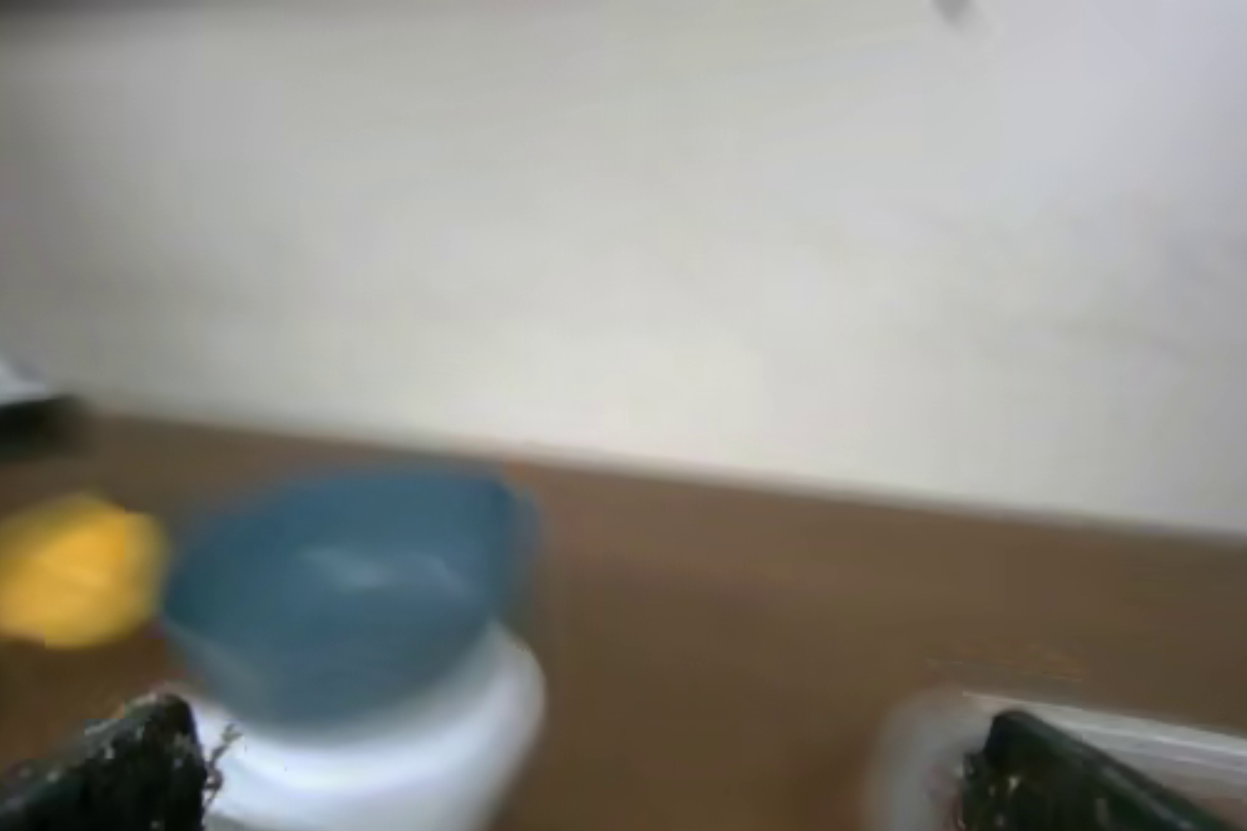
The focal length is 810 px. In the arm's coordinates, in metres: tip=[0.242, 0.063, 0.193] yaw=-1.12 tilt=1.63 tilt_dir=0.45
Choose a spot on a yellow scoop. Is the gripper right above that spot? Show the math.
Yellow scoop: pixel (51, 585)
Spot straight below the gripper: below the image
Gap right in the image: about -0.250 m
Gap up in the image: about 0.233 m
Image right, in the arm's axes = (cos(yaw), sin(yaw)) = (cos(-1.12), sin(-1.12)) = (0.436, -0.900)
Image up, in the arm's axes = (-sin(yaw), cos(yaw)) = (0.900, 0.436)
Move = gap right * image right + gap up * image up = -0.250 * (0.436, -0.900) + 0.233 * (0.900, 0.436) = (0.101, 0.327) m
New position = tip + move = (0.242, 0.063) + (0.101, 0.327) = (0.343, 0.390) m
Length of the move = sqrt(0.101^2 + 0.327^2) = 0.342 m
Lined up (within 0.02 m)? 0.342 >= 0.02, so no
